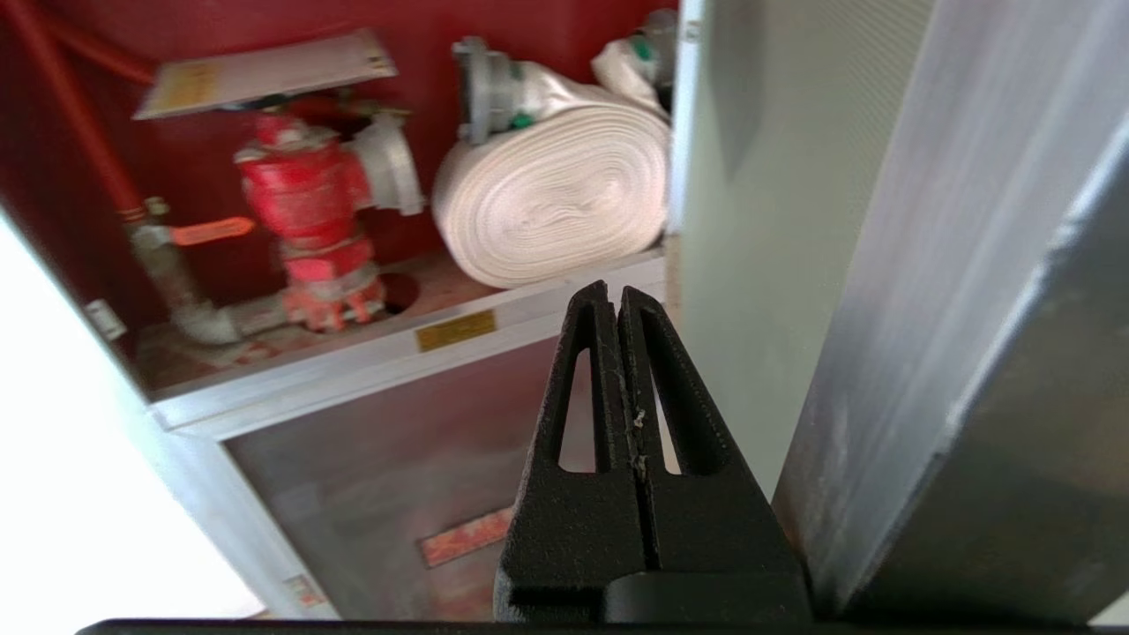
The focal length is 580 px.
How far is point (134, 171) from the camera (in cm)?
56.9
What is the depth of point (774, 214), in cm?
48.3
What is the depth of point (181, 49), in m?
0.537
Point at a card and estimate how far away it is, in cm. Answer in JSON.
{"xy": [264, 76], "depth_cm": 48.4}
